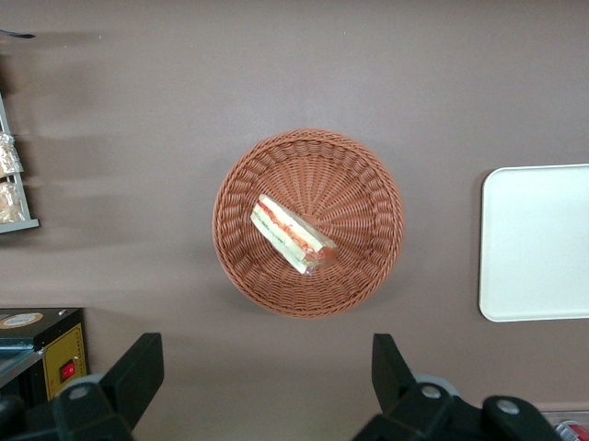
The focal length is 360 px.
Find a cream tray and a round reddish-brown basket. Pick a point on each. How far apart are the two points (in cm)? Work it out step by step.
Cream tray: at (538, 243), depth ≈ 59.7 cm
Round reddish-brown basket: at (367, 183), depth ≈ 56.9 cm
Gap in the image plane ≈ 31.1 cm
Depth gap = 59.7 − 56.9 = 2.8 cm
Straight-line distance = √(gap in the image plane² + depth gap²) = √(31.1² + 2.8²) = 31.2 cm
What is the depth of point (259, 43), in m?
0.558
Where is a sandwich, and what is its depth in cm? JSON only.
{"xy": [293, 236], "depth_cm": 50.1}
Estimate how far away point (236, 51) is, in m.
0.560
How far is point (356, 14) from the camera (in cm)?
55.0
